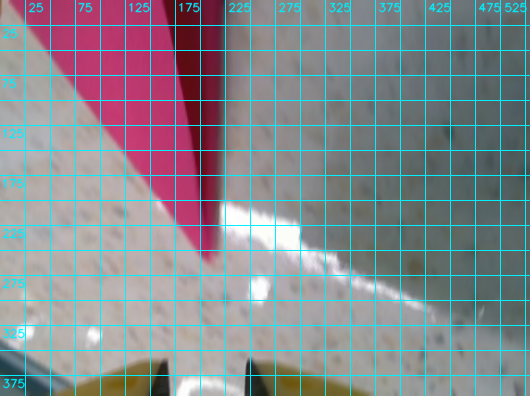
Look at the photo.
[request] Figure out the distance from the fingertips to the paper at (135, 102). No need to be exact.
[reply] Around 9 centimeters to the paper at (135, 102).
